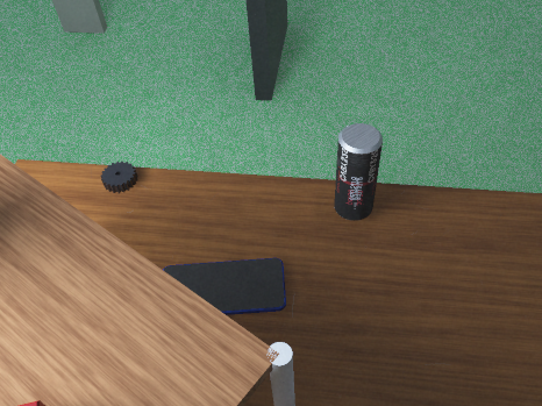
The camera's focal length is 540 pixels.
distance camera the can located at (357, 170) 25.9 inches
Find the depth of the gear located at (119, 177). 31.2 inches
As seen in the photo, which lies farther from the camera: the spot at (514, 18) or the phone located at (236, 284)? the spot at (514, 18)
Is the camera closer to the spot at (225, 296) than to the spot at (443, 28)? Write 1 for yes and 0 for no. 1
Depth of the spot at (226, 279) from the viewer? 26.6 inches
Please compare the spot at (132, 237) and the spot at (276, 107) and say which is nearer to the camera. the spot at (132, 237)
what is distance of the spot at (499, 85) to the camera 79.8 inches
